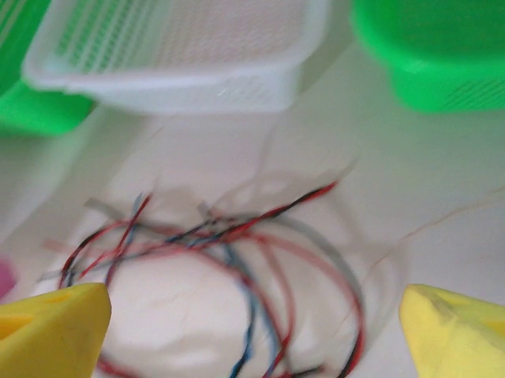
To keep the part of the green basket at <420, 29> in the shot while discarding one half, left or right, which half goes? Answer: Left.
Which way should the camera turn, left or right, for the green basket at <420, 29> to still be visible after whatever is at the centre of the current view has left the frame? Answer: Right.
